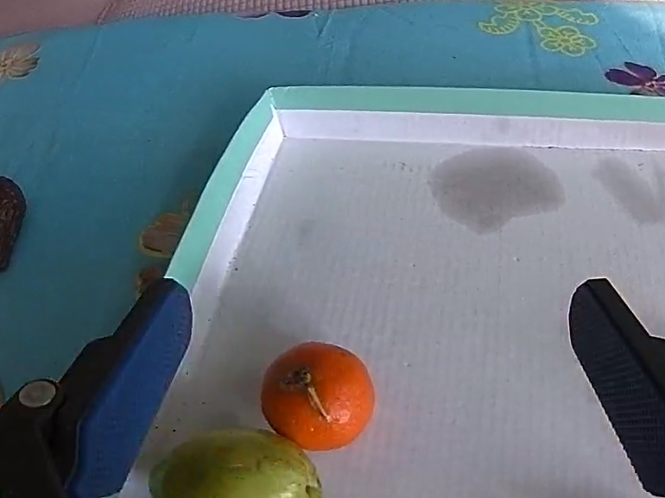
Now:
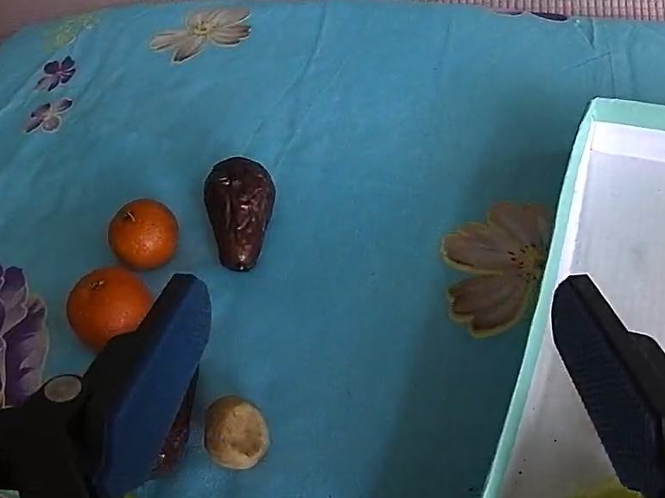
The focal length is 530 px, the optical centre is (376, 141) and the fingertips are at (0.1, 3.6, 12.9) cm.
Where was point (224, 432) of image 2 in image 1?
out of view
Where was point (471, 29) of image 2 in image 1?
[212, 36]
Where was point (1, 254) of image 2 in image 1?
out of view
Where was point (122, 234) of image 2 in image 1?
out of view
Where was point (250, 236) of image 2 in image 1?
out of view
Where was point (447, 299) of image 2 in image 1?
[136, 281]
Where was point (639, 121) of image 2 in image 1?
[320, 104]
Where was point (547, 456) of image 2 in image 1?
[196, 415]
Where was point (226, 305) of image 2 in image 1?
out of view
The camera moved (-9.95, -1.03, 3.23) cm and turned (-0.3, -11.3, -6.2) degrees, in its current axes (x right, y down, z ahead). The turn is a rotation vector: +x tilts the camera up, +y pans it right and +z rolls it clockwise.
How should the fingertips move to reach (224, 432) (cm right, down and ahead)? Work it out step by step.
Match in image 1: out of view, so can't triangulate
Depth by eye ≈ 15.2 cm
Right of the camera ≈ -5.0 cm
Down from the camera ≈ 9.7 cm
Offset = (right, down, depth) − fingertips = (-5.0, 9.7, 15.2) − (0.1, 3.6, 12.9) = (-5.1, 6.1, 2.3) cm
If I closed now, would that point be between the fingertips? no
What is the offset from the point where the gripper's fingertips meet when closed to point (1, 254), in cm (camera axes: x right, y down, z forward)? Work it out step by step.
Match in image 1: out of view, so can't triangulate
Depth by eye ≈ 24.8 cm
Right of the camera ≈ -21.9 cm
Down from the camera ≈ 6.6 cm
Offset = (right, down, depth) − fingertips = (-21.9, 6.6, 24.8) − (0.1, 3.6, 12.9) = (-22.0, 3.0, 11.9) cm
If I closed now, would that point be between the fingertips? no
